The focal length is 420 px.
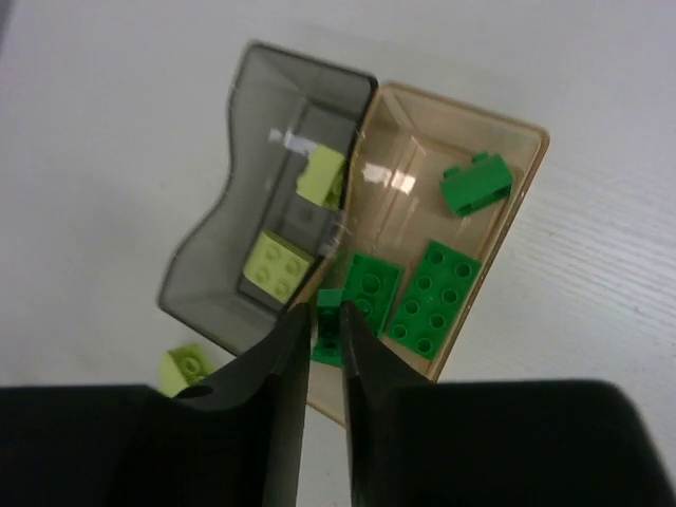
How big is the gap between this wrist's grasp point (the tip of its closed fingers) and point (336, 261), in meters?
0.088

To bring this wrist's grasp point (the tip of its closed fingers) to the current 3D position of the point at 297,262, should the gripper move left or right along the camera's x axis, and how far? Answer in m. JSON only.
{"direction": "left", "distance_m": 0.021}

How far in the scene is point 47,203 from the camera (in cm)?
37.5

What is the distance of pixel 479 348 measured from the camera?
242 millimetres

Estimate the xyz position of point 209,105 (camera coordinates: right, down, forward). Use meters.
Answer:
(-0.097, -0.113, 0.310)

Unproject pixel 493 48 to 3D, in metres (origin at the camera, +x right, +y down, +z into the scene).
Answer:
(0.089, -0.121, 0.239)

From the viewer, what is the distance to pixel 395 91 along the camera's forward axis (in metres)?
0.193

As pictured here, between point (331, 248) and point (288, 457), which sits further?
point (331, 248)

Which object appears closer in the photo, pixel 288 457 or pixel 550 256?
pixel 288 457

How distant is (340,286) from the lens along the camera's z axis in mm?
257

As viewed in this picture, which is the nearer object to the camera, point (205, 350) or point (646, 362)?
point (646, 362)

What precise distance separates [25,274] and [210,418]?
44.2cm

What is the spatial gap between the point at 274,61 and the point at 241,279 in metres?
0.146

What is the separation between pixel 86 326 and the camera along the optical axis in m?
0.356

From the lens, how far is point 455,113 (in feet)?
0.606

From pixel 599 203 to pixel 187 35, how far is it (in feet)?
1.011

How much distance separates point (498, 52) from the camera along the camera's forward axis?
0.238 metres

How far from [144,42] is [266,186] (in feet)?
0.564

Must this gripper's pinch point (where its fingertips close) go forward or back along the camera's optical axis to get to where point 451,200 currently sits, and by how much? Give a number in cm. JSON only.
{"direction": "forward", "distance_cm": 5.1}

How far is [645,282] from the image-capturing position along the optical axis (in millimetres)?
213

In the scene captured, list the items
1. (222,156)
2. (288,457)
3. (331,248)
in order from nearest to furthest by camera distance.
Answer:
(288,457)
(331,248)
(222,156)

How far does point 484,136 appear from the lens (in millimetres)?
200

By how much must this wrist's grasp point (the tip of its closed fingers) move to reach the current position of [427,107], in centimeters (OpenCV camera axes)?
(4.5, -8.8, 4.2)

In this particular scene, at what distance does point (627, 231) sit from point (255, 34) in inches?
10.59

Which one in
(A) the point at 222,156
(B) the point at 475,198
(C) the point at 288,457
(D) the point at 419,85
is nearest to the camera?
(C) the point at 288,457

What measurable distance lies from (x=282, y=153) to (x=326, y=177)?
0.202 ft

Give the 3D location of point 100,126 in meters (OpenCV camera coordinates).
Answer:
(-0.203, -0.111, 0.351)
